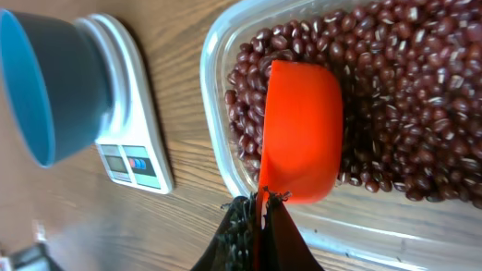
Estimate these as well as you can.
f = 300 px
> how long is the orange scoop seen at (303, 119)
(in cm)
5.6 cm
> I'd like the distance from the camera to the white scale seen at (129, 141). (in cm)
35.6 cm
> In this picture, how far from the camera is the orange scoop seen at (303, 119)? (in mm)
113 mm
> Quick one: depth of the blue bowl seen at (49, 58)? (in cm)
26.3 cm
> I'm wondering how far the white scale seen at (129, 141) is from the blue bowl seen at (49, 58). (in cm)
13.0 cm
